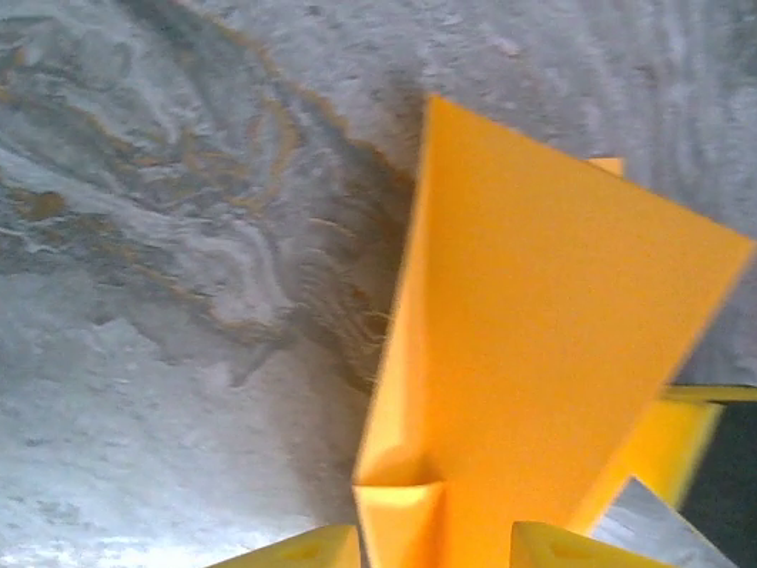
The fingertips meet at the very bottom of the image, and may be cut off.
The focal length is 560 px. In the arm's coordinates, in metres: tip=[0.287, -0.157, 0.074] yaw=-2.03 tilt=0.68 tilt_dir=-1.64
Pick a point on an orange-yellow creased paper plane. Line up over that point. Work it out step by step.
Orange-yellow creased paper plane: at (558, 286)
Going straight down, the gripper lands at: (288, 445)
Error right in the image: about 0.053 m
Error up in the image: about 0.040 m
Image right, in the arm's axes = (cos(yaw), sin(yaw)) = (cos(-2.03), sin(-2.03)) = (-0.443, -0.896)
Image up, in the arm's axes = (-sin(yaw), cos(yaw)) = (0.896, -0.443)
Move = error right * image right + error up * image up = 0.053 * (-0.443, -0.896) + 0.040 * (0.896, -0.443) = (0.012, -0.065) m
New position = tip + move = (0.287, -0.157) + (0.012, -0.065) = (0.299, -0.222) m
Distance to move = sqrt(0.012^2 + (-0.065)^2) = 0.066 m
Lined up before the move (within 0.02 m)? 0.066 >= 0.02, so no
